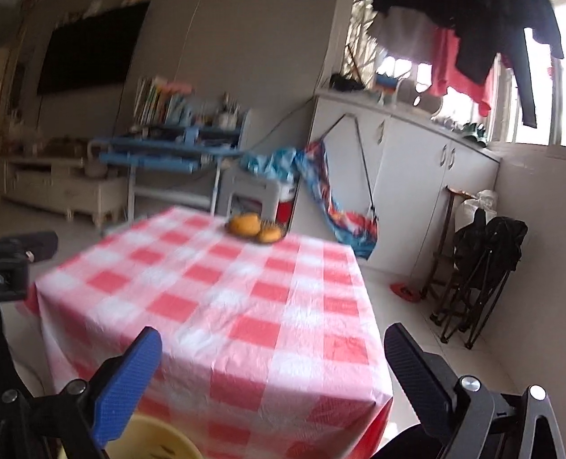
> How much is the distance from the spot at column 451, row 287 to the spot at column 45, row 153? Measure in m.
2.91
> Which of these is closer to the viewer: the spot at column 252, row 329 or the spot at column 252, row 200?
spot at column 252, row 329
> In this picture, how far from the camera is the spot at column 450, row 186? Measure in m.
1.39
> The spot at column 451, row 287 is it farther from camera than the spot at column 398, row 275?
No
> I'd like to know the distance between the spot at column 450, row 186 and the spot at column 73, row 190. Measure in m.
2.35
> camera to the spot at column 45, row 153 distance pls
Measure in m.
1.51
